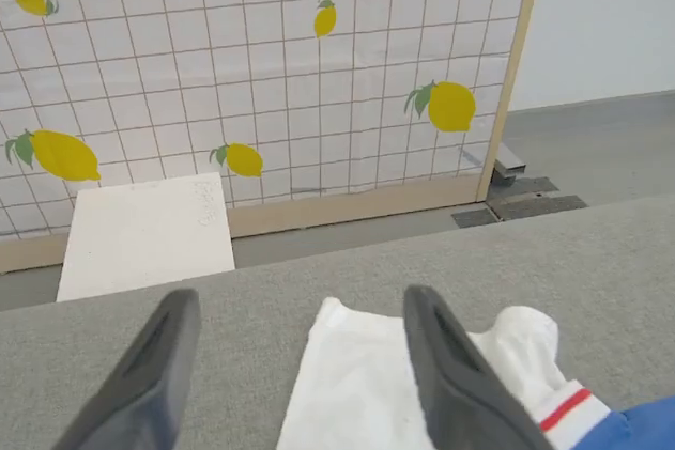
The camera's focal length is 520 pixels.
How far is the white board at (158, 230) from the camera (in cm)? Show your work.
Actual size: about 21.9 cm
Opposite edges: (67, 246), (225, 220)
Size in pixels = sqrt((225 - 67)^2 + (246 - 220)^2) = 160 px
Depth = focal length * actual size / size in pixels = 520 * 21.9 / 160 = 71.2 cm
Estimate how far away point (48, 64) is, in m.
0.667
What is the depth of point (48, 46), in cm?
65.1
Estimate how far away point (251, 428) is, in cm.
25.0
